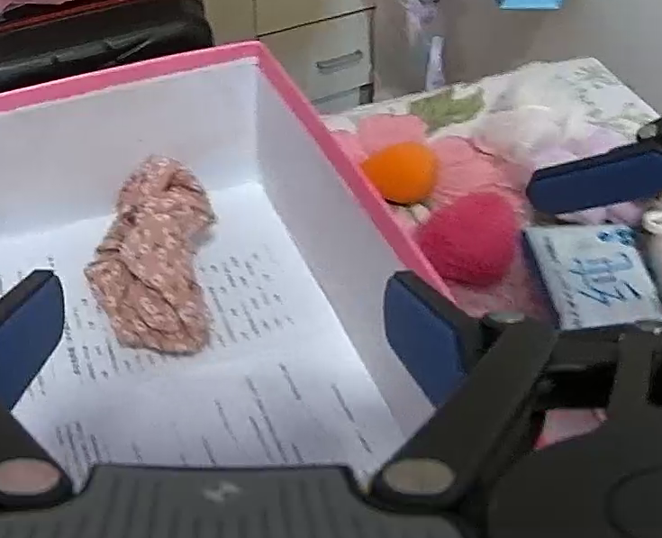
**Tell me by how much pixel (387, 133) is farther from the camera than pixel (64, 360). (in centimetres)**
14.5

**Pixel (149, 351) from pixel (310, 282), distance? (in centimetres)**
10.1

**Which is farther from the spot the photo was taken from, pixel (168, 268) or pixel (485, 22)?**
pixel (485, 22)

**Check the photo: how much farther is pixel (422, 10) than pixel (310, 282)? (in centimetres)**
77.2

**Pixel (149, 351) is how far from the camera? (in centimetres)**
35.1

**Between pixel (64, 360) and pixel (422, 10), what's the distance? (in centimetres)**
102.4

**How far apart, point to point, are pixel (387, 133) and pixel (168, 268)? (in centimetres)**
22.6

